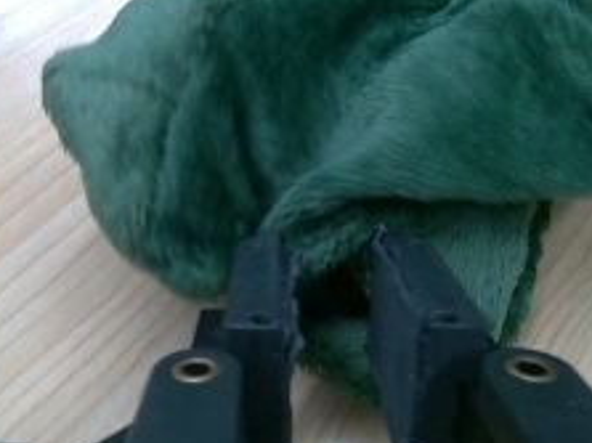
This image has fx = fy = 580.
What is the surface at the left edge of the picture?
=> It is a light surface with a wood grain look.
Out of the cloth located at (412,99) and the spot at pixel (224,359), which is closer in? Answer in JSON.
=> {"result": "spot at pixel (224,359)"}
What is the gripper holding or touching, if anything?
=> The gripper's fingers are at a fuzzy green cloth and seem to be touching it.
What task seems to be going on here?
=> Picking up or handling a cloth.
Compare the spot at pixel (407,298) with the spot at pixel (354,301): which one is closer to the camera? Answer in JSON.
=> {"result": "spot at pixel (407,298)"}
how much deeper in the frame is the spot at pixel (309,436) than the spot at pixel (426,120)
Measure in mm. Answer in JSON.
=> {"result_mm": 23}
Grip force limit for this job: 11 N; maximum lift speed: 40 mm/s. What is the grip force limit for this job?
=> 11 N
